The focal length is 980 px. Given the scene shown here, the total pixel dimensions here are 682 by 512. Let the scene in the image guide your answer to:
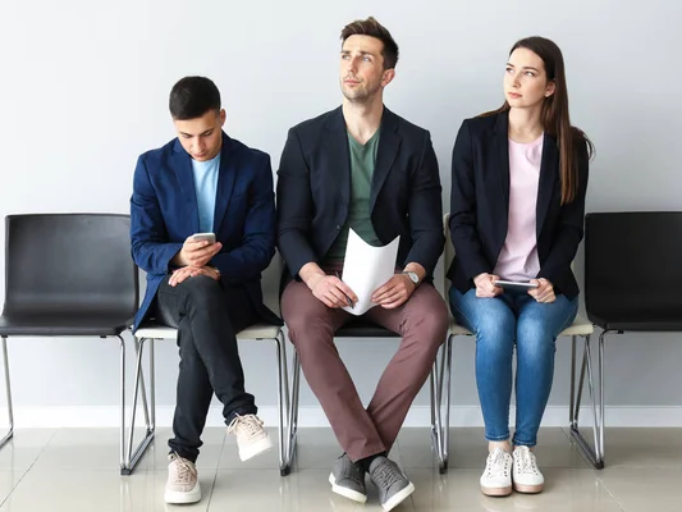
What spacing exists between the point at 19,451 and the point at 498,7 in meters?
2.50

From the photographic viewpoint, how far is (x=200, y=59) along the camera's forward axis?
12.6 ft

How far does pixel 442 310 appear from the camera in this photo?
3.32 m

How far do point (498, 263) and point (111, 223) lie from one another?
147cm

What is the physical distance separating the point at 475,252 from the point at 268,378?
108cm

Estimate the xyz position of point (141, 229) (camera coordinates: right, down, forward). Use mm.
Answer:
(-691, -91, 3408)

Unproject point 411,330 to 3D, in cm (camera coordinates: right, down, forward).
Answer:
(23, 25, 328)

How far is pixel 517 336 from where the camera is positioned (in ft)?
11.0

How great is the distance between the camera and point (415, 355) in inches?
128

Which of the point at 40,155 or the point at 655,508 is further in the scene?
the point at 40,155

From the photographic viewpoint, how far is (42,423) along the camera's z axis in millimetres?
3992

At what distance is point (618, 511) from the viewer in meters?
3.10

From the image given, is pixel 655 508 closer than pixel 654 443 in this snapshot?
Yes

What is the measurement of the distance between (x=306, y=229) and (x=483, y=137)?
2.34 feet

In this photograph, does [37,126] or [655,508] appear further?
[37,126]

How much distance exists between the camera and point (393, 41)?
11.4ft

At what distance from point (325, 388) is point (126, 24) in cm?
167

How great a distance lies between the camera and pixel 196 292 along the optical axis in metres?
3.19

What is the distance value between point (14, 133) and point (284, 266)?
1.23 m

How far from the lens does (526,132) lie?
3.54 metres

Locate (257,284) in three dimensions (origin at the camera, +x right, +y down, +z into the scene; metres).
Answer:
(-0.29, 0.10, 3.49)
